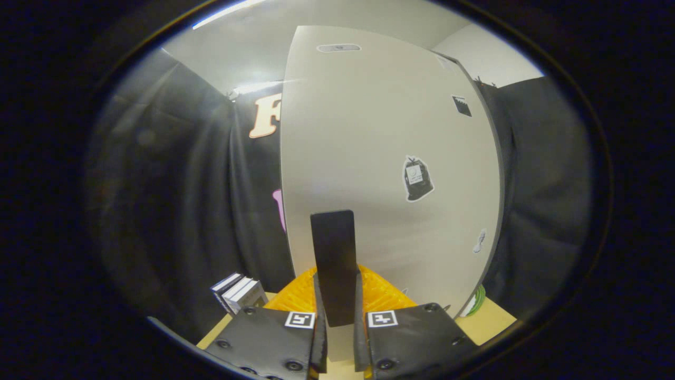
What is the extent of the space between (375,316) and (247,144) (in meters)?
0.976

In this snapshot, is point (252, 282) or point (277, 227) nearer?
point (252, 282)

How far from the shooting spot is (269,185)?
2.571ft

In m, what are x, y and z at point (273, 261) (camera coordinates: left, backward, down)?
(0.362, -0.804, 0.390)

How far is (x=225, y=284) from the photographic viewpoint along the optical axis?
311mm

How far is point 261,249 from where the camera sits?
80.5cm

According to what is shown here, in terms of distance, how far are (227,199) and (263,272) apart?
1.661ft

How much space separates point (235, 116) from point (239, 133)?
161mm

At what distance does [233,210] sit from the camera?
0.815m

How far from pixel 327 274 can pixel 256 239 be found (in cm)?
84.1

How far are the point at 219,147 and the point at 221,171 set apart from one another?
0.515 feet

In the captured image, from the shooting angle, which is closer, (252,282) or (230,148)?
(252,282)

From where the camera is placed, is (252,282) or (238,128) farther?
(238,128)

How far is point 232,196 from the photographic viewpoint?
81.3 centimetres

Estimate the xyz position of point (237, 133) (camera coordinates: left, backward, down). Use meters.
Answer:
(0.598, -0.791, -0.416)

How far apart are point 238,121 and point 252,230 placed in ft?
2.396

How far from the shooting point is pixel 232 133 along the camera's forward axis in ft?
2.629

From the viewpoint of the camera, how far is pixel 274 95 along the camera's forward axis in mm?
758

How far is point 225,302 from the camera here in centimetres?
27.6

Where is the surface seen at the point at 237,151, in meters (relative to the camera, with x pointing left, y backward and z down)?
(0.580, -0.794, -0.288)

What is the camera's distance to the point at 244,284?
0.347 metres
